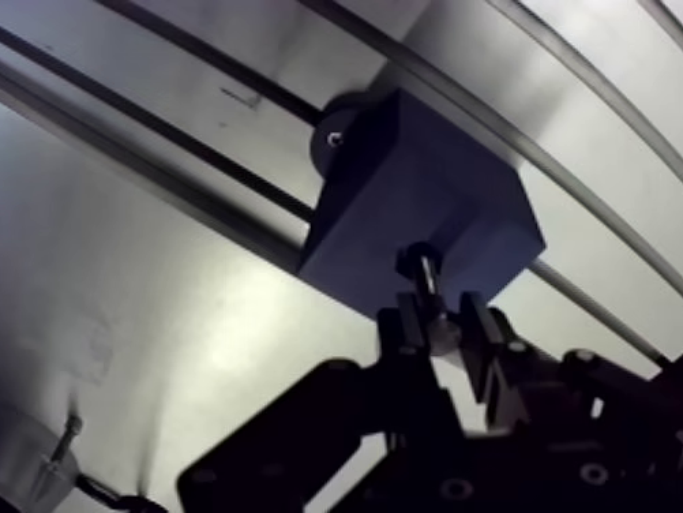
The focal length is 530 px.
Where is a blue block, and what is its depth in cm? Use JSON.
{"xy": [420, 187], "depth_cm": 18.9}
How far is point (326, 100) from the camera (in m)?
0.244
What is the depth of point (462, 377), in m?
0.332
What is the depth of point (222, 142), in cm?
26.2
